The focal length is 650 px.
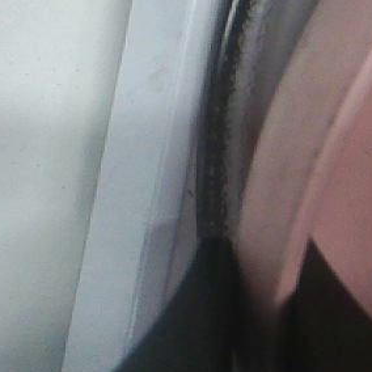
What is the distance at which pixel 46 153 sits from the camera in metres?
0.18

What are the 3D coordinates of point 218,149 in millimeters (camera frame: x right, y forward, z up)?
(7, 148, 8)

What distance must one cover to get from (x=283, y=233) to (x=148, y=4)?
8.3 centimetres

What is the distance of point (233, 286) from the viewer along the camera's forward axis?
0.345ft

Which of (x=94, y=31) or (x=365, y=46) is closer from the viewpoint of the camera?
(x=365, y=46)

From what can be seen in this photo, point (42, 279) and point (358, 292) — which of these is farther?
point (42, 279)

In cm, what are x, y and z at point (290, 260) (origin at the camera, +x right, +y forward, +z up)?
(1.5, 9.5, -1.1)

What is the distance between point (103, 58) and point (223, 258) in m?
0.09

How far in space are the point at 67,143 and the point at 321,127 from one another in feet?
0.34

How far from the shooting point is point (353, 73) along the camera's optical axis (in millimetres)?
84

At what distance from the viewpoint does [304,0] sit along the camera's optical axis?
0.15 metres

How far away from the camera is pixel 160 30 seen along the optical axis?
15.2 cm

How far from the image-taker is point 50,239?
18.5cm

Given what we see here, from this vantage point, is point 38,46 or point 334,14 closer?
point 334,14

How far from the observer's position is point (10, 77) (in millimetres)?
167

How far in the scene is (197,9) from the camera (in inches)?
5.64

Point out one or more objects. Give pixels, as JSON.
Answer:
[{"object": "glass turntable", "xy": [253, 44]}]

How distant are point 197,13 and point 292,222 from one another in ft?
0.22
